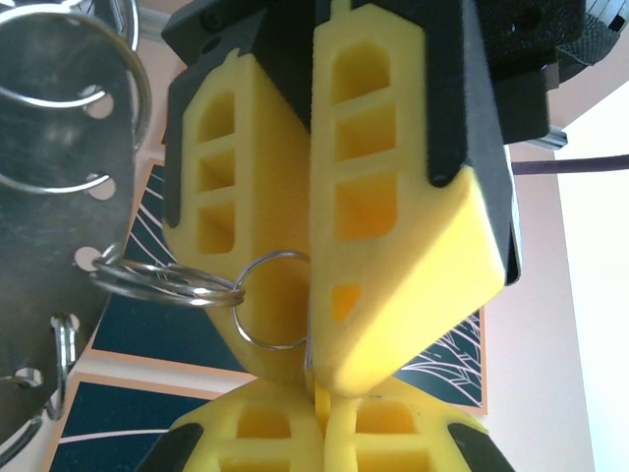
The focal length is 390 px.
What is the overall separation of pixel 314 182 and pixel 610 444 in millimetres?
883

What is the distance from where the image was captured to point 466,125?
0.160ft

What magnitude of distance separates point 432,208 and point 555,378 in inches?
32.19

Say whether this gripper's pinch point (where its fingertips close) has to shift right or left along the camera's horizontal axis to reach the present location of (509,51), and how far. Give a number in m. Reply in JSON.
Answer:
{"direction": "right", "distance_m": 0.044}

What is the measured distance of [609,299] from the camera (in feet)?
2.432

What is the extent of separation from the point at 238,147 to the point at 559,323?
85.1 centimetres

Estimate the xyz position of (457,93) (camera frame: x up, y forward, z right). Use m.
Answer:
(0.019, 0.050, 0.019)

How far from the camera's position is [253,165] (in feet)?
0.235

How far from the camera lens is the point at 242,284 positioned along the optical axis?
0.222 ft

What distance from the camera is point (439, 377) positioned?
2.102 ft

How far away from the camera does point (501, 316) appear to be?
71.4cm

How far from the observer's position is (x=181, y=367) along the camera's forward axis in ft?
1.837

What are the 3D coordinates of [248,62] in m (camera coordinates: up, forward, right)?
(0.035, 0.075, -0.013)

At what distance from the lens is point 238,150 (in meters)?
0.073

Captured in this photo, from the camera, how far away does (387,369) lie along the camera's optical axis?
6.7 centimetres

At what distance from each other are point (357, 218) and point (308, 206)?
0.025 m

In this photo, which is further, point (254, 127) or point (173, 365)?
point (173, 365)

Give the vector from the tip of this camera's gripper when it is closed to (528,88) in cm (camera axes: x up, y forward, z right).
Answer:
(7.3, 0.5, 5.2)

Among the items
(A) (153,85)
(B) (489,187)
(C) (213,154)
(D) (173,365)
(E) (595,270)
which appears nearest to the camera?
(B) (489,187)

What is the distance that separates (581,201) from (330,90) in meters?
0.976

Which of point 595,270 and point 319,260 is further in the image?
point 595,270

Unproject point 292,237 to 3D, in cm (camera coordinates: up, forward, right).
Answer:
(0.1, 7.9, -0.4)

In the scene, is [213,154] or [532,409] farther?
[532,409]

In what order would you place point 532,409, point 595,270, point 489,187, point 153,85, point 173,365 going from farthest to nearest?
point 595,270 > point 153,85 > point 532,409 > point 173,365 > point 489,187

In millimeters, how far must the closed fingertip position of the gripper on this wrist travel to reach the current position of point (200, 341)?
528

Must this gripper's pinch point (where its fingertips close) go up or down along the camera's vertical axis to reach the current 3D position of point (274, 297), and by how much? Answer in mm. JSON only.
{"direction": "up", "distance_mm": 24}

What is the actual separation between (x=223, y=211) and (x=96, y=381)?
570 mm
